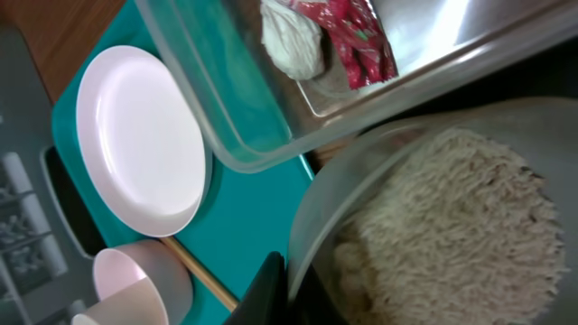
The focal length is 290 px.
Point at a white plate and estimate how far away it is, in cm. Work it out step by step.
Pixel: (147, 157)
Opposite edges: (94, 59), (184, 226)
Apparent size = √((184 − 94)² + (226 − 59)²) = 190 px
Real size ≈ 18.0 cm
Distance = focal length × real size ÷ apparent size = 290 × 18.0 ÷ 190 = 27.5 cm
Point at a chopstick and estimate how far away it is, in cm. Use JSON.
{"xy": [213, 285], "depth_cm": 29.8}
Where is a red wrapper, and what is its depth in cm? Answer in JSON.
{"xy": [346, 17], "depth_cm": 16.1}
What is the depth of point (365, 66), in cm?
18.2
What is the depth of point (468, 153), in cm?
10.8
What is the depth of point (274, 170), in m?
0.240
